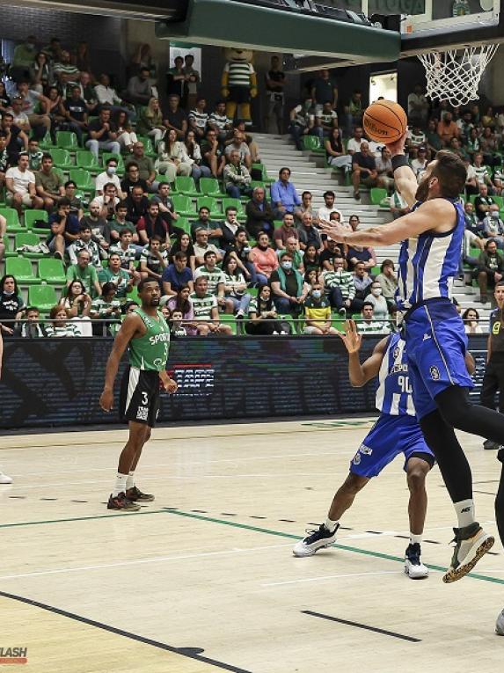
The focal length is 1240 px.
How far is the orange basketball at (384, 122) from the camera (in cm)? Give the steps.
Edges: (385, 99), (385, 145)
Actual size ≈ 27.7 cm
Apparent size = 145 - 99 = 46 px
Distance = focal length * actual size / apparent size = 1240 * 27.7 / 46 = 746.7 cm
